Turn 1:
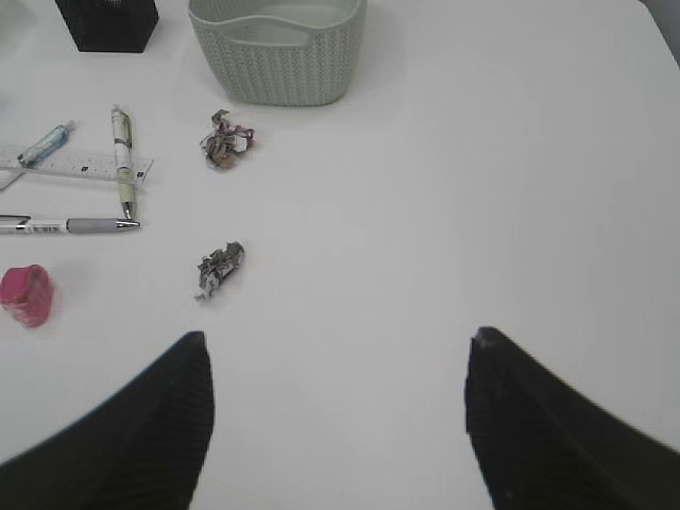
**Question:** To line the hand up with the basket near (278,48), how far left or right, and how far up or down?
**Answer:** left 1.7 inches, up 1.3 inches

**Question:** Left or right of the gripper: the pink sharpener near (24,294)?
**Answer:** left

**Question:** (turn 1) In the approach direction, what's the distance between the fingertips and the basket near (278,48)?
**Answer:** 14.7 inches

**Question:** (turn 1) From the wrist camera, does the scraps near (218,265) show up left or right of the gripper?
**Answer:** left

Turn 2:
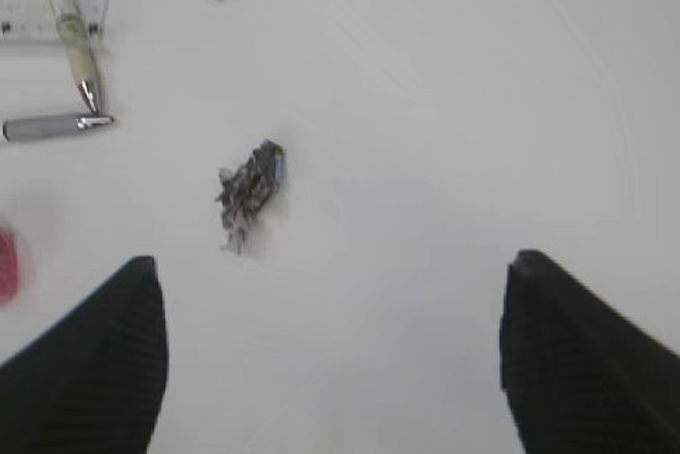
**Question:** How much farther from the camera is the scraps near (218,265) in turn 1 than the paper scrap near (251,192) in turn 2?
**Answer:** 2.8 inches

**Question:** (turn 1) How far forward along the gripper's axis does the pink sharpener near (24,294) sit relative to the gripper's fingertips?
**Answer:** 8.6 inches

